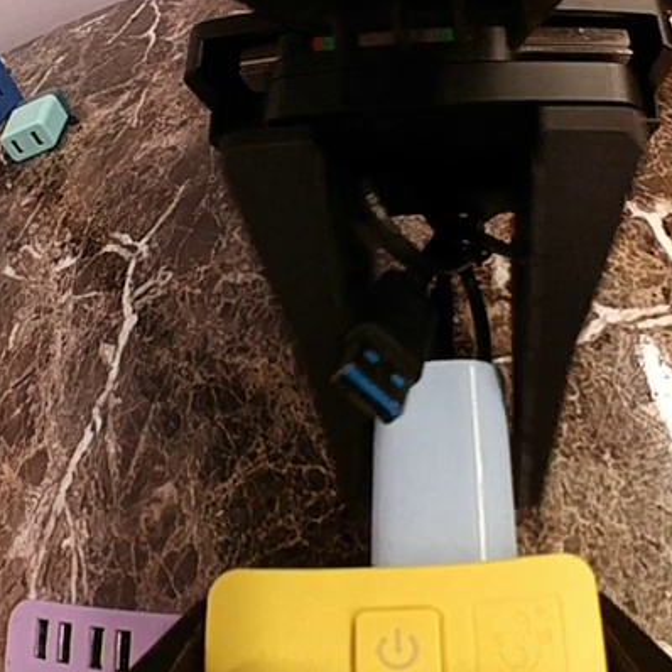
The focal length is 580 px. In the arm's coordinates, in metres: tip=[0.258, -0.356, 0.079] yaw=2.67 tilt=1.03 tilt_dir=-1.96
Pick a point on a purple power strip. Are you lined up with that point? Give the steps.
Purple power strip: pixel (59, 645)
Going straight down, the gripper lands at: (403, 630)
Offset right in the picture ≈ -0.104 m
Offset up in the picture ≈ -0.009 m
Picture right, in the arm's axes = (cos(yaw), sin(yaw)) = (cos(2.67), sin(2.67)) = (-0.891, 0.454)
Picture up, in the arm's axes = (-sin(yaw), cos(yaw)) = (-0.454, -0.891)
Move = offset right × picture right + offset up × picture up = -0.104 × (-0.891, 0.454) + (-0.009) × (-0.454, -0.891) = (0.097, -0.039) m
New position = tip + move = (0.258, -0.356) + (0.097, -0.039) = (0.355, -0.395) m
Distance to move = √(0.097² + (-0.039)²) = 0.105 m
Lined up (within 0.02 m)? 0.105 ≥ 0.02, so no
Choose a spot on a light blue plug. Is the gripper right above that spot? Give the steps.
Light blue plug: pixel (34, 130)
Going straight down, the gripper lands at: (403, 630)
Offset right in the picture ≈ -0.251 m
Offset up in the picture ≈ 0.287 m
Picture right, in the arm's axes = (cos(yaw), sin(yaw)) = (cos(2.67), sin(2.67)) = (-0.891, 0.454)
Picture up, in the arm's axes = (-sin(yaw), cos(yaw)) = (-0.454, -0.891)
Move = offset right × picture right + offset up × picture up = -0.251 × (-0.891, 0.454) + 0.287 × (-0.454, -0.891) = (0.093, -0.370) m
New position = tip + move = (0.258, -0.356) + (0.093, -0.370) = (0.351, -0.726) m
Distance to move = √(0.093² + (-0.370)²) = 0.382 m
Lined up (within 0.02 m)? 0.382 ≥ 0.02, so no
